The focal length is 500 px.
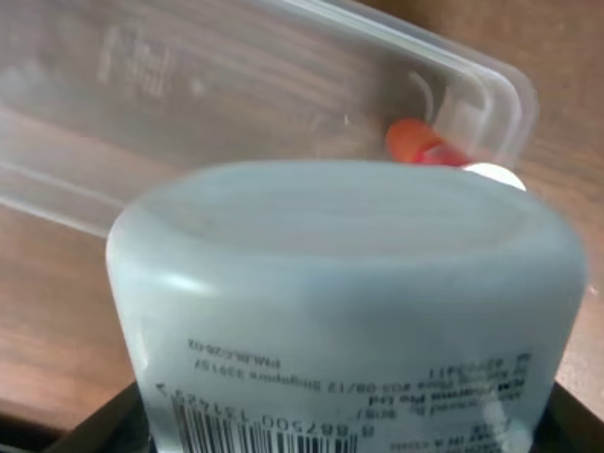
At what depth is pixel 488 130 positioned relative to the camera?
30.7 cm

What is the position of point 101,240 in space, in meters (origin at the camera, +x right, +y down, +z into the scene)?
(-0.138, 0.009, 0.345)

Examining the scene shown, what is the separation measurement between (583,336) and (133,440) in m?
0.369

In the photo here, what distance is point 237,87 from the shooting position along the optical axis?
304mm

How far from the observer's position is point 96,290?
35.9 cm

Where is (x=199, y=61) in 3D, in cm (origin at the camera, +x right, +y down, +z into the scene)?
(-6.2, -10.0, 29.9)

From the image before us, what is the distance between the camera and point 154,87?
0.306 metres

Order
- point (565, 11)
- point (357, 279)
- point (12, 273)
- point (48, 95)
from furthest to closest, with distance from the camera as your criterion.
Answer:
point (12, 273) > point (48, 95) > point (565, 11) > point (357, 279)

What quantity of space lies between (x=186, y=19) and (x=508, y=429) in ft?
0.940

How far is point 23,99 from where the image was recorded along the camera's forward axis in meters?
0.312

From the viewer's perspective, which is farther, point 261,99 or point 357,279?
point 261,99

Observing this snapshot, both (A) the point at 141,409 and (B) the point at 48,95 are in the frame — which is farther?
(B) the point at 48,95

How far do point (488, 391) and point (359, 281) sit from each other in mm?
24

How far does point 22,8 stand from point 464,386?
0.333m

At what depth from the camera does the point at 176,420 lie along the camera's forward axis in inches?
2.70

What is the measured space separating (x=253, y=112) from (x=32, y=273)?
0.199 metres

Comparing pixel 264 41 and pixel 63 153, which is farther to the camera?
pixel 63 153

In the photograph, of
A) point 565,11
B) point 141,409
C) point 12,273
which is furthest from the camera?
point 12,273

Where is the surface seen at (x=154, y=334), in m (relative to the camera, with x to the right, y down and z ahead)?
(-0.018, 0.014, 0.063)

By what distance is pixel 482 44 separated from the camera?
0.289m

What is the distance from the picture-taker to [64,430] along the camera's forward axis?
1.341ft

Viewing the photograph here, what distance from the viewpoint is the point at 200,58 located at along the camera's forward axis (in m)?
0.299

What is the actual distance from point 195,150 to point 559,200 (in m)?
0.240
